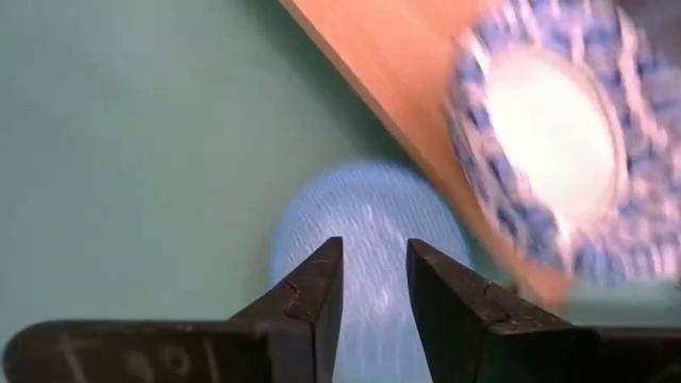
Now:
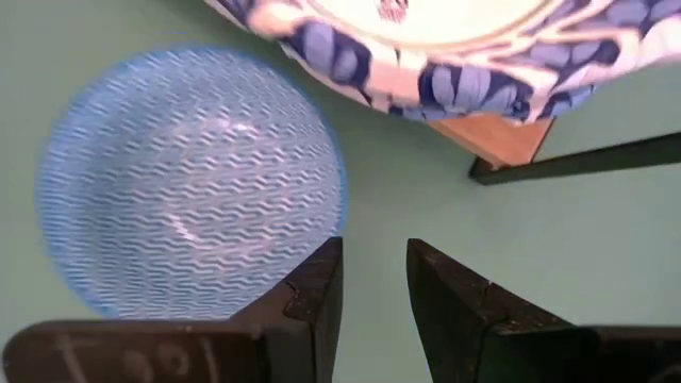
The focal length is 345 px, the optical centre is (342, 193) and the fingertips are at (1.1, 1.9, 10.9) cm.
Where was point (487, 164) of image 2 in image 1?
[522, 289]
